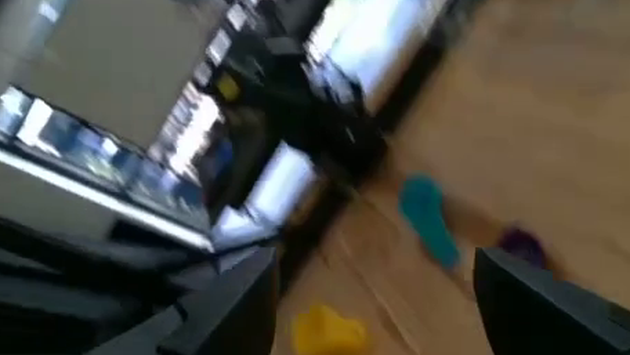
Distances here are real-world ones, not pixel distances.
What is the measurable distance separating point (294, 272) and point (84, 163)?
273.2 centimetres

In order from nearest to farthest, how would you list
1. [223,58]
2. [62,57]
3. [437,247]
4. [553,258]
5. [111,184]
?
[553,258]
[437,247]
[223,58]
[62,57]
[111,184]

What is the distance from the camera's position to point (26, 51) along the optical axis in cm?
276.0

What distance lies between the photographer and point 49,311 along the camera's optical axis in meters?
2.34

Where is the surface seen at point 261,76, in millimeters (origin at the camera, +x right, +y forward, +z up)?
(-66, 571, 127)

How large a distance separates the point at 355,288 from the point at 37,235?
464 millimetres

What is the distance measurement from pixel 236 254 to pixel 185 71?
2437mm

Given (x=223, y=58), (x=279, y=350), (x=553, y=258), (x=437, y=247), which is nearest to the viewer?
(x=553, y=258)

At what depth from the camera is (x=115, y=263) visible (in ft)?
2.34

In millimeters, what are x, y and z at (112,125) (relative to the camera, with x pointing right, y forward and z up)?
(-1328, 3020, 344)

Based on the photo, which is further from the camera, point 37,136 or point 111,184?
point 111,184

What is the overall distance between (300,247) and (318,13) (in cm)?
59.8

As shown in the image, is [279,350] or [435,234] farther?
[279,350]

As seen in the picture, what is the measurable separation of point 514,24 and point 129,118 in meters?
2.84

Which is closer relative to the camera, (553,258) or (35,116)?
(553,258)

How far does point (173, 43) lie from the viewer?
289.9cm

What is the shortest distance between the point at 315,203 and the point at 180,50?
2.43 metres

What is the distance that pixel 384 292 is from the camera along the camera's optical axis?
58.6 centimetres

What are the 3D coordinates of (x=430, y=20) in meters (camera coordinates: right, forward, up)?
(0.207, 0.796, 0.282)

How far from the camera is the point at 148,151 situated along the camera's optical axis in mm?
3128

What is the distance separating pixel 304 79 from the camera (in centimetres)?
57.9

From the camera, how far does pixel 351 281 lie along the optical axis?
0.66 metres

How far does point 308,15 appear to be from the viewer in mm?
1093
